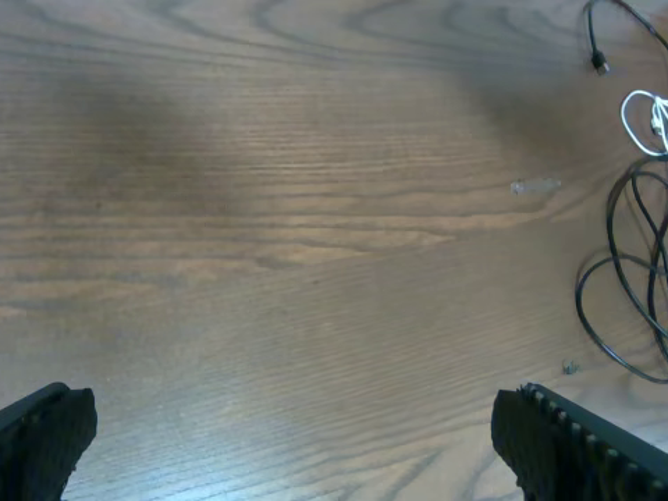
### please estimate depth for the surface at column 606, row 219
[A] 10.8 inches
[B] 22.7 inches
[B]

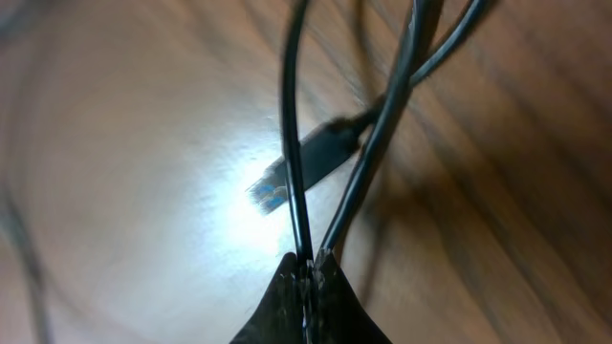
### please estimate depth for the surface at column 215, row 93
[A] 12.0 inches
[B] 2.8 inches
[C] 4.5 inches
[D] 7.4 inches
[C]

